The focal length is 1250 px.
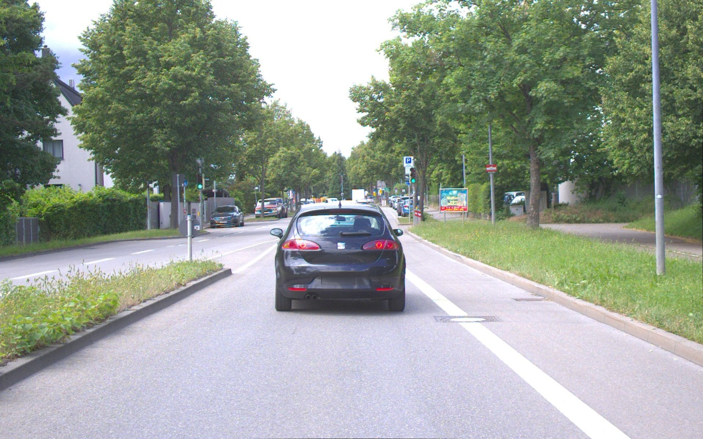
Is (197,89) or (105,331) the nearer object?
(105,331)

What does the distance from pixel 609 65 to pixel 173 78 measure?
69.1 ft

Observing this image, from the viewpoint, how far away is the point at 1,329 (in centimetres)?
1089

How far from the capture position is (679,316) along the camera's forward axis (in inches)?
546

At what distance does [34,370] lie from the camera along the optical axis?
409 inches

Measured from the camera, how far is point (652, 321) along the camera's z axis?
45.9 ft

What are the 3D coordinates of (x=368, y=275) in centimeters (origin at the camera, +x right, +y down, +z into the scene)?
(23, 74, 1550)

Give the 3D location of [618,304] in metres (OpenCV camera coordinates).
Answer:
(3.43, 1.14, 16.01)

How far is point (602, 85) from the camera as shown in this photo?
136 ft

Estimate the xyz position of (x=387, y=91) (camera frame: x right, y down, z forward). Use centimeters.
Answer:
(228, -734, 7494)

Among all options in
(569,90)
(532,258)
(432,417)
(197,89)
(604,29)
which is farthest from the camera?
(197,89)

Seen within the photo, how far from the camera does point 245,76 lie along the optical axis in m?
59.0

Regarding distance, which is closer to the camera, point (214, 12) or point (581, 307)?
point (581, 307)

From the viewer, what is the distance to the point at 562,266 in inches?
916

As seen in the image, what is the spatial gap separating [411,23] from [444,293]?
86.7 feet

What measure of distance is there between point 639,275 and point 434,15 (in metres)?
27.0

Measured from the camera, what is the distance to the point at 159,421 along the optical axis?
868 cm

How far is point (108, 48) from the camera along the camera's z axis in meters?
58.6

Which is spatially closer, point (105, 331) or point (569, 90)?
point (105, 331)

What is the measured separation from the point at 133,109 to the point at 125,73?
2056 mm

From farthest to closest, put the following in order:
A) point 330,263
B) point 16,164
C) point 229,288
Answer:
point 16,164 → point 229,288 → point 330,263

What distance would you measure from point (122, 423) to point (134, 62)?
5496 cm

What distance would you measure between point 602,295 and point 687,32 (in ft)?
74.0
